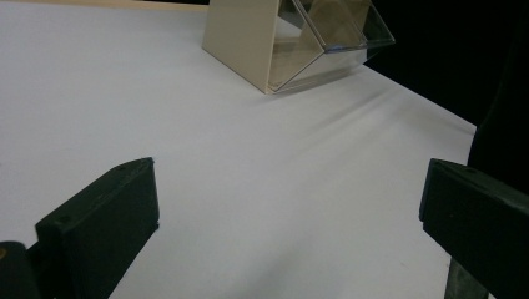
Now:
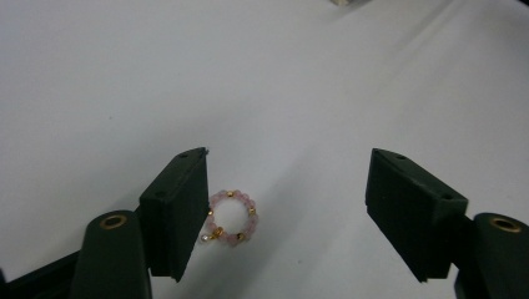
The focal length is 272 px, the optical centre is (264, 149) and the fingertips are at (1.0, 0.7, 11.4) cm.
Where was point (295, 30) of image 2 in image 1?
[217, 109]
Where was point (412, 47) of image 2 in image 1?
[329, 130]
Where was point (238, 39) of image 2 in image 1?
[160, 111]
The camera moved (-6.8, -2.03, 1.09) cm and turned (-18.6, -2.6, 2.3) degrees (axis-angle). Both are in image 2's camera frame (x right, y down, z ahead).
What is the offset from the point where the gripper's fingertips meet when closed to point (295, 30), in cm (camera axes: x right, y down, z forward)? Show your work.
Same point in image 1: (217, 109)
Lens distortion: small
Corrected for the turn = (217, 109) rotated by (18.6, 2.6, -2.3) degrees = (222, 13)
Shift in x = 222 - 295 = -73 px
Pixels from centre = 222 - 264 = -42 px
Depth = (focal length × move right - pixels from centre × move ahead) / shift = (272 × (-6.8) - (-42) × 1.09) / (-73) = (-1849.6 - (-45.78)) / (-73) = -1803.82 / (-73) = 24.7 cm
Right of the camera = (x - centre x) × depth / focal length = (295 - 264) × 24.7 / 272 = 2.8 cm
Down from the camera = (y - centre y) × depth / focal length = (30 - 149) × 24.7 / 272 = -10.8 cm
Offset = (right, down, depth) - fingertips = (2.8, -10.8, 24.7) - (1.0, 0.7, 11.4) = (1.8, -11.5, 13.3) cm
Between the fingers? no
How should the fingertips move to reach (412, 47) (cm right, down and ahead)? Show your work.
Same point in image 1: (329, 130)
Lens distortion: small
Corrected for the turn = (329, 130) rotated by (18.6, 2.6, -2.3) degrees = (345, 32)
Shift in x = 345 - 412 = -67 px
Pixels from centre = 345 - 264 = 81 px
Depth = (focal length × move right - pixels from centre × move ahead) / shift = (272 × (-6.8) - 81 × 1.09) / (-67) = (-1849.6 - 88.29) / (-67) = -1937.89 / (-67) = 28.9 cm
Right of the camera ≈ 15.8 cm
Down from the camera ≈ -11.0 cm
Offset = (right, down, depth) - fingertips = (15.8, -11.0, 28.9) - (1.0, 0.7, 11.4) = (14.8, -11.7, 17.5) cm
Between the fingers? no
